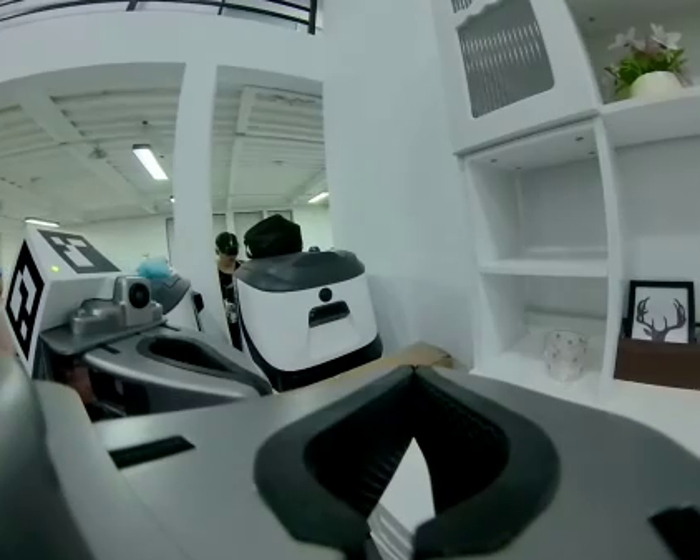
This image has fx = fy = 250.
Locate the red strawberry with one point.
No red strawberry visible.
